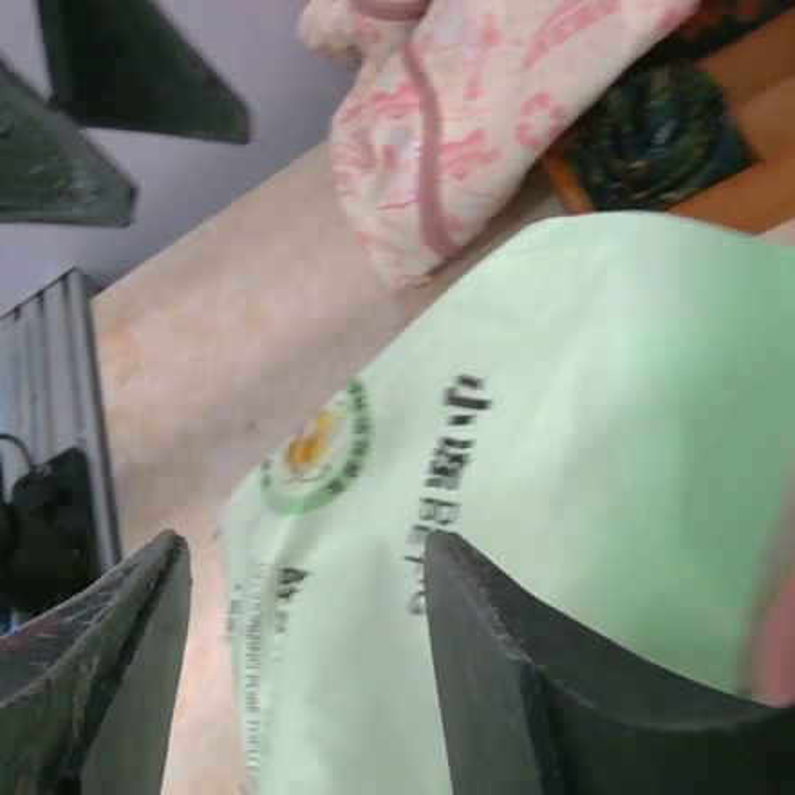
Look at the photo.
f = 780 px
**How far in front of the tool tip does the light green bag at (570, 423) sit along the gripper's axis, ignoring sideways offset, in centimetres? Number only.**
4.8

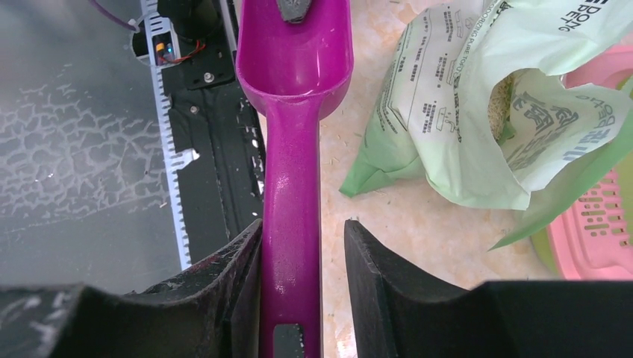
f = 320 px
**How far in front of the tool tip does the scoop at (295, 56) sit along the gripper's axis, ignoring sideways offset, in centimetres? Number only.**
9.8

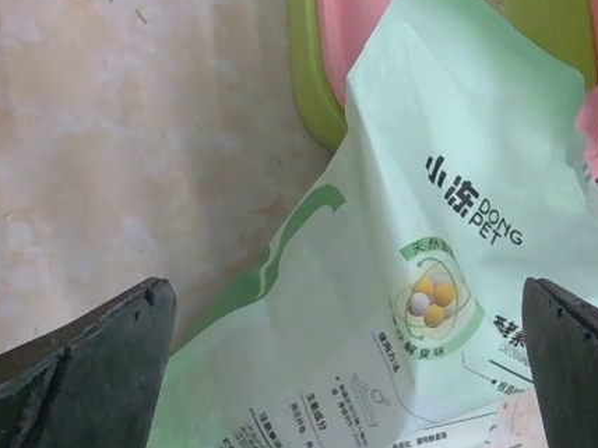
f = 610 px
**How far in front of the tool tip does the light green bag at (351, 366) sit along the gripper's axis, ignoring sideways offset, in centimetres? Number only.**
3.1

